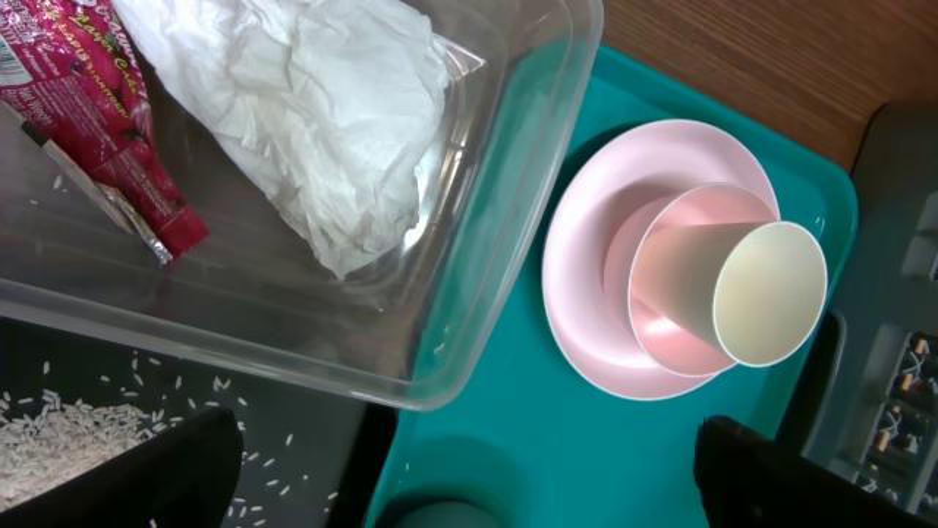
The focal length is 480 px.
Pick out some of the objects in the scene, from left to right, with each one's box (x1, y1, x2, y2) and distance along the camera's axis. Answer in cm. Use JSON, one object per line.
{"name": "clear plastic bin", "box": [0, 0, 602, 409], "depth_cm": 28.8}
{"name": "white rice pile", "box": [0, 397, 152, 512], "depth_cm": 24.5}
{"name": "red food pouch", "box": [0, 0, 208, 257], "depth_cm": 19.1}
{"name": "crumpled white tissue", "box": [113, 0, 450, 279], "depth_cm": 23.0}
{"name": "teal tray", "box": [366, 47, 857, 528], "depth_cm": 32.9}
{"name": "pink plate", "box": [542, 120, 778, 400], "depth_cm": 30.9}
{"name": "pink bowl", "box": [604, 183, 778, 377], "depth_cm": 31.3}
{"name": "white cup", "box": [632, 221, 827, 367], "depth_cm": 24.8}

